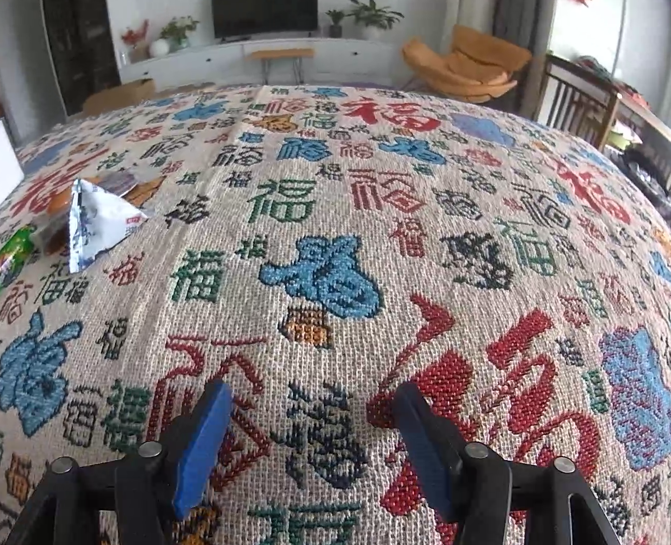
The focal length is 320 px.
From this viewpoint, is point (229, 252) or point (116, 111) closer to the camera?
point (229, 252)

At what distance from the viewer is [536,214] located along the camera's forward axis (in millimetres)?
228

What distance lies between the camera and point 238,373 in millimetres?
122

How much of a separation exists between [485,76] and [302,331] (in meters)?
1.919

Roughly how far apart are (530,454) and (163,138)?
15.65 inches

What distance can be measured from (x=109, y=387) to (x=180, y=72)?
114.41 inches

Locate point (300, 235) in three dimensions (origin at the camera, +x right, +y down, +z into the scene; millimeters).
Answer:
(-20, -21, 181)

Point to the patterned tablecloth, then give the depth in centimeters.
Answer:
(324,282), 15.9 centimeters

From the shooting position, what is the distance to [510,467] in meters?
0.064

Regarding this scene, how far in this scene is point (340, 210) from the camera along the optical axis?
0.198 m

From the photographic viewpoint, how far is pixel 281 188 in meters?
0.217

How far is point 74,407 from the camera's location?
0.327ft

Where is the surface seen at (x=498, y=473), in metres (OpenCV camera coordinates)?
(0.041, 0.046, 0.058)

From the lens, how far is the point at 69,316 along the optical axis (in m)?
0.132

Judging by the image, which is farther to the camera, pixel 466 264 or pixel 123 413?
pixel 466 264

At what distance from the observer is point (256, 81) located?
2.227m

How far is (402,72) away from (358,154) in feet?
8.375

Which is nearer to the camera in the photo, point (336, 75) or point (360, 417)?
point (360, 417)
